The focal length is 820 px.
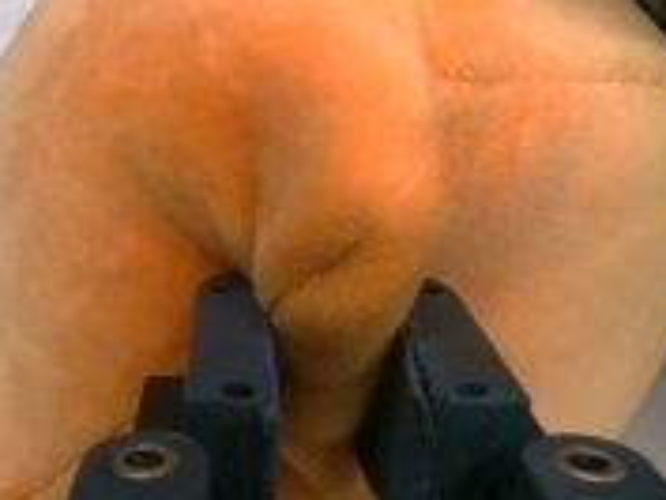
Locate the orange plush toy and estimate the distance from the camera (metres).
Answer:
(336, 167), 0.082 metres

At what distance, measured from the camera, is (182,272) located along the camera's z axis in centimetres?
9.5

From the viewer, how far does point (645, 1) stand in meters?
0.133

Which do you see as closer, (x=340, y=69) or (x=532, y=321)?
(x=340, y=69)

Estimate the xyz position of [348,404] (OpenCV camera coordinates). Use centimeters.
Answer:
(0.1, 1.8, 9.2)

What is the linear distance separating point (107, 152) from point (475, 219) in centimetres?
4.3

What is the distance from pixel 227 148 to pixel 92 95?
0.056ft

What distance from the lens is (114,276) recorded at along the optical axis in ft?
0.310

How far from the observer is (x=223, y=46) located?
0.085 m

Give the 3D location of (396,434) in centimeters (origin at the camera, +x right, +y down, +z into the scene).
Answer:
(0.6, 1.9, 8.4)

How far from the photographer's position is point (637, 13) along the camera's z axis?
121mm

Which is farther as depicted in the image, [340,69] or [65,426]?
[65,426]

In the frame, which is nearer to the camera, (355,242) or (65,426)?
(355,242)

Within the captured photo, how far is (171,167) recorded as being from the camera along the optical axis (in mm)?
88

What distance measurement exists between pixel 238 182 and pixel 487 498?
0.040 m

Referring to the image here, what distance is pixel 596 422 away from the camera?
0.127 metres

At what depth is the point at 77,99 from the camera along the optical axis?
90 millimetres

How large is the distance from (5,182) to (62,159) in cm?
1.1
